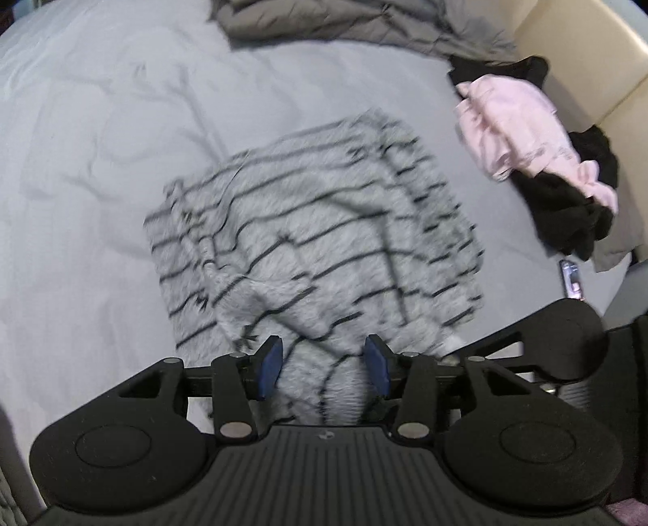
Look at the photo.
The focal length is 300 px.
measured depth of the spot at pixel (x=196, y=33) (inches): 15.1
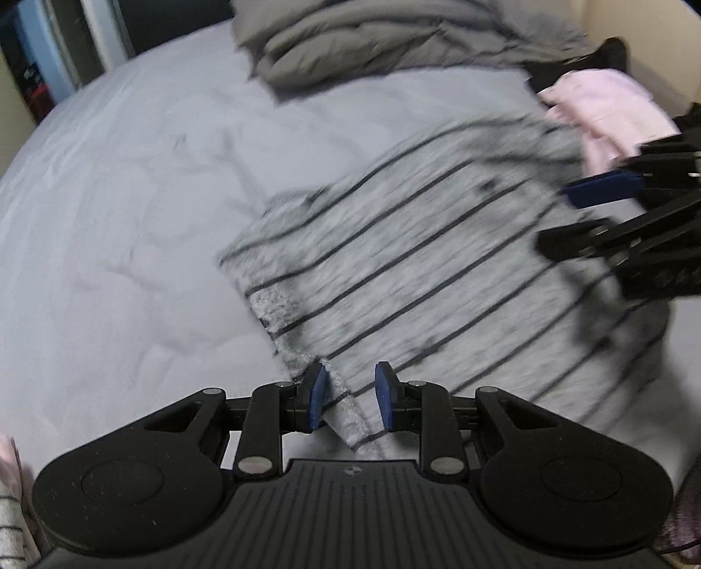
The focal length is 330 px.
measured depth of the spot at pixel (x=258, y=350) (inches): 9.0
